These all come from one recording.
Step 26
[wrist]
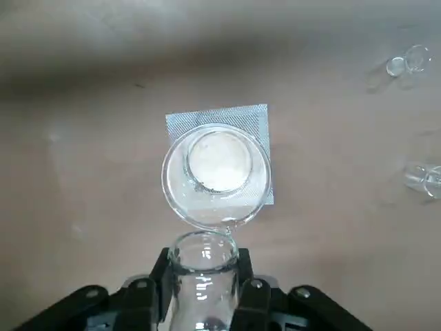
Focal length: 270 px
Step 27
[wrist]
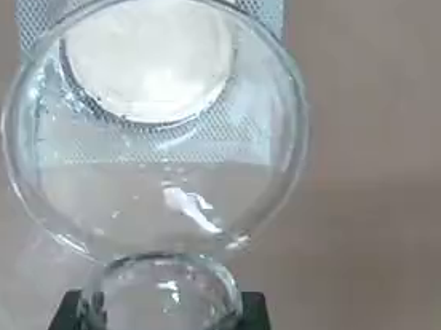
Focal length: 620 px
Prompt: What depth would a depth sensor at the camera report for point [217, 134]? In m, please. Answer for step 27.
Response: ~0.31 m

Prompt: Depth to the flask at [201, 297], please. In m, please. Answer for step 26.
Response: ~0.13 m

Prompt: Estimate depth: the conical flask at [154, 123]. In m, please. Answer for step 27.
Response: ~0.30 m

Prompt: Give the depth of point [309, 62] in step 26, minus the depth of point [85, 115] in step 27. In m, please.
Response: 0.15 m

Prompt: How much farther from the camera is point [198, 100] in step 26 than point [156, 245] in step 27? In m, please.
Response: 0.13 m

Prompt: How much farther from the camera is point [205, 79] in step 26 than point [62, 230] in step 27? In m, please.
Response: 0.26 m

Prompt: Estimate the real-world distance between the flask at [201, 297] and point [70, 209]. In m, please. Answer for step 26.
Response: ~0.44 m

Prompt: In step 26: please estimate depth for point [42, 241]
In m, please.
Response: ~0.50 m

